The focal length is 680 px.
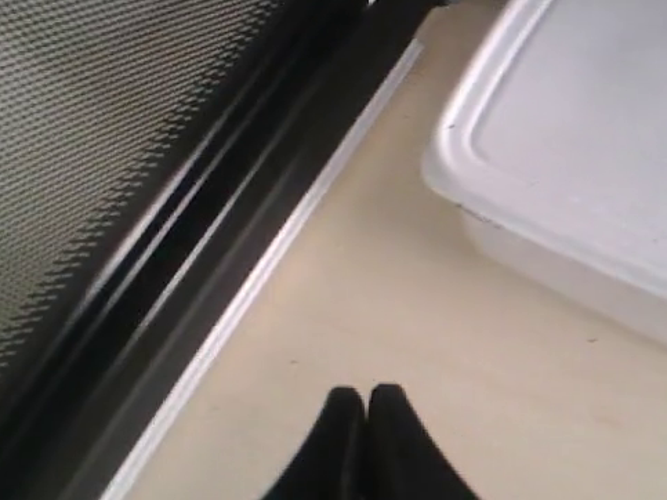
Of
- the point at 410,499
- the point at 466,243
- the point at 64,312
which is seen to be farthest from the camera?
the point at 466,243

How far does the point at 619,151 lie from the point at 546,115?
0.090 ft

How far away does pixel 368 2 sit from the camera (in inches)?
10.97

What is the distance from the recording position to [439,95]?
317mm

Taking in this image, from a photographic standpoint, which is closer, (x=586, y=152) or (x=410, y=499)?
(x=410, y=499)

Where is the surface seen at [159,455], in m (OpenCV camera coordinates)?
(-0.069, 0.082, 0.278)

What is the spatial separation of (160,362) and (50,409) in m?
0.04

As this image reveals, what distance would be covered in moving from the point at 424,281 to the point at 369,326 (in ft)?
0.10

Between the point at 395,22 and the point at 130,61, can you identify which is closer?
the point at 130,61

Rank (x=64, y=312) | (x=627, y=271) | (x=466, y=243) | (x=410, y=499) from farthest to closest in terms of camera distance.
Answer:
(x=466, y=243) > (x=64, y=312) > (x=627, y=271) > (x=410, y=499)

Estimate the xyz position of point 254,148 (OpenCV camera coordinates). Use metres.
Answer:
(-0.030, -0.039, 0.264)

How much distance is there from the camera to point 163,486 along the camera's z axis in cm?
27.2

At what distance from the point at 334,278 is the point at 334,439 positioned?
0.20 m

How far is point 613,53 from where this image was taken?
230 millimetres

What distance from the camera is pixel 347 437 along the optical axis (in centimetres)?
9.5

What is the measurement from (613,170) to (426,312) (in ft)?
0.31

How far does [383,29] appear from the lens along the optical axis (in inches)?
11.46

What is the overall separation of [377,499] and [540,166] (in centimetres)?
15.7

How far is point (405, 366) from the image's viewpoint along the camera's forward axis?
26.5 cm

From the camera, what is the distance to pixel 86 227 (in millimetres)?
230

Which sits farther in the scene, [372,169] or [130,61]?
[372,169]

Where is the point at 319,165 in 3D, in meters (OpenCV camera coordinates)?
(-0.006, -0.036, 0.293)

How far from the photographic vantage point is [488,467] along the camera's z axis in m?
0.24
